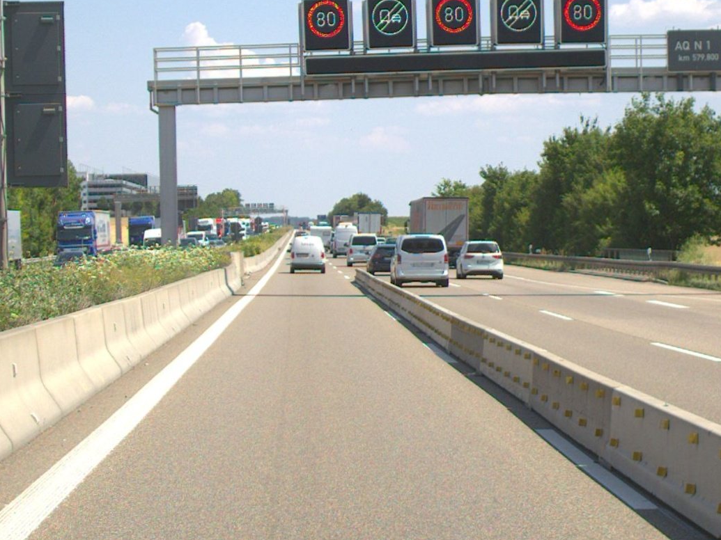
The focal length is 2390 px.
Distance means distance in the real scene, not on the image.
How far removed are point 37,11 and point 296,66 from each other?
41.0m

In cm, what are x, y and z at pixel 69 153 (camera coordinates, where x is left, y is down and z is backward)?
(388, -155, -3178)

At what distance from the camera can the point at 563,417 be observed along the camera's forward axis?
2094cm

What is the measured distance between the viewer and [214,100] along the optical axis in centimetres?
7172

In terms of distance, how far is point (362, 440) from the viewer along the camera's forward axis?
1896 centimetres

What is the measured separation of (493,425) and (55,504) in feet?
22.4

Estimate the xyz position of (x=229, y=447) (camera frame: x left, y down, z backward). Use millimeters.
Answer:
(998, 1347, -18196)

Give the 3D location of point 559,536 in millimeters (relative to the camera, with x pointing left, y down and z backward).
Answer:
(-1055, 1407, -12656)

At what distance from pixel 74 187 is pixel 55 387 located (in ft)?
38.9

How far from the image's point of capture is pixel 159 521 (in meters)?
13.2

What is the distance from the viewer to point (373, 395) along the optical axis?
24.4 metres

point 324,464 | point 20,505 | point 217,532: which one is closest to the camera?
point 217,532

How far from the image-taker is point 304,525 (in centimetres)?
1317

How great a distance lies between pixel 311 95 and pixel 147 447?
5392 cm

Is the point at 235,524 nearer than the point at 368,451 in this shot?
Yes

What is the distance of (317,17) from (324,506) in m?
57.5

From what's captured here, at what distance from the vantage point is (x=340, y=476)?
15.8 metres

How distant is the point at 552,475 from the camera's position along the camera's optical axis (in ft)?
52.7

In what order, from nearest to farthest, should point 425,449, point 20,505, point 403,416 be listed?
point 20,505 → point 425,449 → point 403,416

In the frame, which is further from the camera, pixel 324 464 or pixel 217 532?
pixel 324 464

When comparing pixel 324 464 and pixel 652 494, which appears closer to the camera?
pixel 652 494

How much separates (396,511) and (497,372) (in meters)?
14.8

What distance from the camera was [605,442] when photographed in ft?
57.7
